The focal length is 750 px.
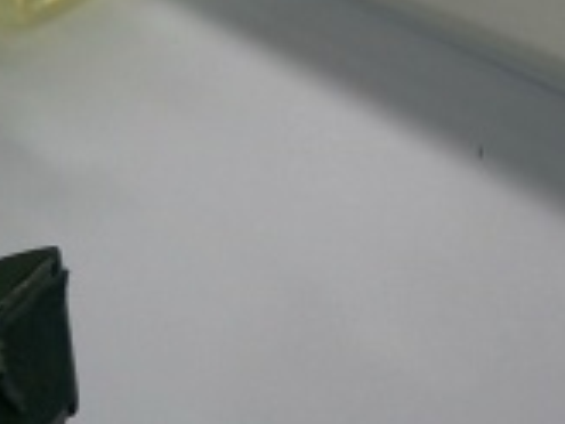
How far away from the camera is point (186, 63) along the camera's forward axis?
1.044 ft

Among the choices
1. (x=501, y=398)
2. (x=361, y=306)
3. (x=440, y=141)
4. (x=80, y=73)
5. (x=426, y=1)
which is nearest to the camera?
(x=501, y=398)

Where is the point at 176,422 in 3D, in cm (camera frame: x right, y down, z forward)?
(-2.9, 5.8, 20.5)

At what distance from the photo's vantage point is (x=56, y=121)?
30.8cm

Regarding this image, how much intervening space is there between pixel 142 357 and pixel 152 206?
0.061 m

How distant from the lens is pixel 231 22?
1.087 ft

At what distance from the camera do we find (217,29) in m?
0.330

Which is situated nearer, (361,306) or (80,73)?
(361,306)

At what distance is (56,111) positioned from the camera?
12.30 inches

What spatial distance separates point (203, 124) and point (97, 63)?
7.2 cm

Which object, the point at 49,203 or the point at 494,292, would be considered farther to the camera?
the point at 49,203

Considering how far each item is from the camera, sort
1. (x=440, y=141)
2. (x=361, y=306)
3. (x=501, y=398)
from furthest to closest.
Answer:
1. (x=440, y=141)
2. (x=361, y=306)
3. (x=501, y=398)

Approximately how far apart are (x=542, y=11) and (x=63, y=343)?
0.768ft

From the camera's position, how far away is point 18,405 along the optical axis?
0.079 m

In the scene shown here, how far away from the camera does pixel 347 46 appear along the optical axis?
0.303 meters

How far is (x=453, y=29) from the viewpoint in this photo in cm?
28.2

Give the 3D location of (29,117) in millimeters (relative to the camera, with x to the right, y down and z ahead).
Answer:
(-102, -38, 314)

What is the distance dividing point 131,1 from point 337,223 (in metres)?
0.179

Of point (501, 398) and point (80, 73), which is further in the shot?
point (80, 73)

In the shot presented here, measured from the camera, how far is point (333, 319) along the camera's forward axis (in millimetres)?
217

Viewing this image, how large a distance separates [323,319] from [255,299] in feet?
0.077

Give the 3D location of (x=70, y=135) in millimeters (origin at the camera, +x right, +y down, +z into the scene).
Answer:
(-82, -30, 300)

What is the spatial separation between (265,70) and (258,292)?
11.1 cm
